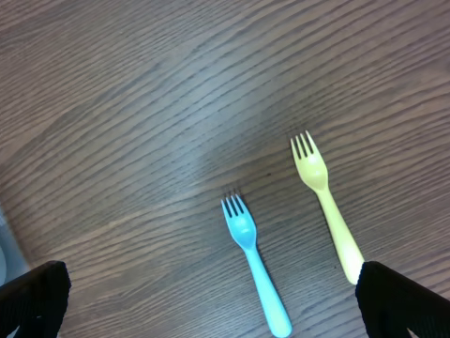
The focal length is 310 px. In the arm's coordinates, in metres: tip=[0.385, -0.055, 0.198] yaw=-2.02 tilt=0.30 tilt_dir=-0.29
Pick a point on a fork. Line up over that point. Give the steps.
Fork: at (239, 219)
Spot straight below the gripper: (220, 176)
Offset right in the picture: about 0.020 m
Offset up in the picture: about -0.041 m
Picture right, in the arm's axes = (cos(yaw), sin(yaw)) = (cos(-2.02), sin(-2.02)) = (-0.434, -0.901)
Picture up, in the arm's axes = (-sin(yaw), cos(yaw)) = (0.901, -0.434)
Move = offset right * picture right + offset up * picture up = 0.020 * (-0.434, -0.901) + (-0.041) * (0.901, -0.434) = (-0.046, 0.000) m
New position = tip + move = (0.385, -0.055) + (-0.046, 0.000) = (0.339, -0.055) m
Distance to move = sqrt((-0.046)^2 + 0.000^2) = 0.046 m
Lined up already (within 0.02 m)? 0.046 >= 0.02, so no
